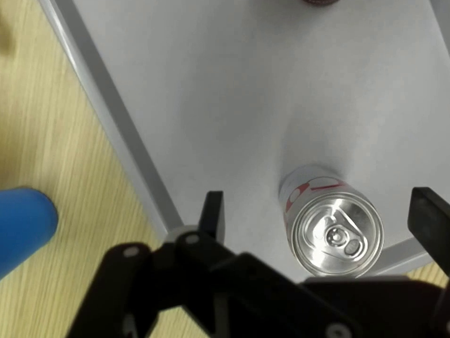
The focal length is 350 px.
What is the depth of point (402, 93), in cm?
29.6
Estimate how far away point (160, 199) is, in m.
0.30
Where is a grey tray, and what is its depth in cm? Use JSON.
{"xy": [246, 87], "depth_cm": 29.6}
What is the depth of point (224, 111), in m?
0.30
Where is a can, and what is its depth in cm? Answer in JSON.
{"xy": [334, 227], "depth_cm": 21.0}
